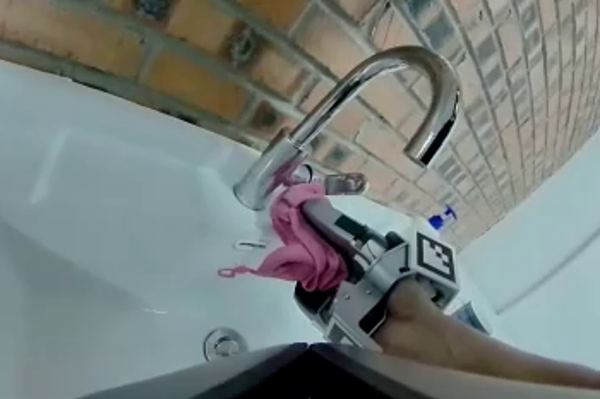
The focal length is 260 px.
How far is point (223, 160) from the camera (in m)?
0.329
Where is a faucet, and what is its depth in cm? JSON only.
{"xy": [276, 166], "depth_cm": 30.3}
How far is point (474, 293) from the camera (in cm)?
89.8
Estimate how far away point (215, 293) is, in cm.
26.5
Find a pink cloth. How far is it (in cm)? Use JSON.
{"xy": [306, 259], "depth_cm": 25.9}
